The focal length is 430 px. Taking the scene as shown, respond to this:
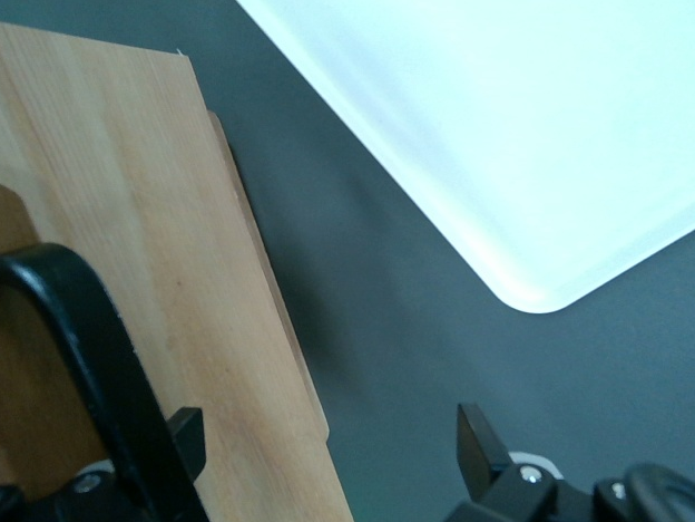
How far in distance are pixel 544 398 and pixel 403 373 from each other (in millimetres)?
117

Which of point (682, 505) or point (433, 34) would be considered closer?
point (682, 505)

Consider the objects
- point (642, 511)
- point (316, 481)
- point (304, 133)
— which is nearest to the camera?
point (642, 511)

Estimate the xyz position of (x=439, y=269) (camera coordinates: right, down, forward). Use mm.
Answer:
(73, 7, 339)

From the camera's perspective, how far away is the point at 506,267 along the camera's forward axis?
313 mm

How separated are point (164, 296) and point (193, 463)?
6.2cm

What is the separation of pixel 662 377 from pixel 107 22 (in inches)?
21.50

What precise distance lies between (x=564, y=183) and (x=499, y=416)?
19.9 cm

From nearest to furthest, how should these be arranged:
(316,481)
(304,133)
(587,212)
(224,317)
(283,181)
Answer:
(224,317) < (316,481) < (587,212) < (304,133) < (283,181)

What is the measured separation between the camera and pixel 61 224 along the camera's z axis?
135mm

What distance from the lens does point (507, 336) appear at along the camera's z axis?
0.332 metres

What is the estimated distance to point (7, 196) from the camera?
0.406 ft

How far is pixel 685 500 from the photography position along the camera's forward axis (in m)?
0.084

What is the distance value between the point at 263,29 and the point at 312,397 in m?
0.334

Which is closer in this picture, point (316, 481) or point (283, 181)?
point (316, 481)

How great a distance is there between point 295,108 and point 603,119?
220 mm

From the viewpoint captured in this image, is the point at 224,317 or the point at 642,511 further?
the point at 224,317

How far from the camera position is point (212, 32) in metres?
0.356

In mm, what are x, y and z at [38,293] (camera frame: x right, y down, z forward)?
(-65, 7, 91)

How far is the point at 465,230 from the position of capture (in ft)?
1.039

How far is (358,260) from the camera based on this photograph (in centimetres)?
36.8

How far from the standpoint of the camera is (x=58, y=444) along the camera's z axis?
0.396 ft

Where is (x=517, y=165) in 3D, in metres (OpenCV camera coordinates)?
(0.115, -0.065, 0.288)
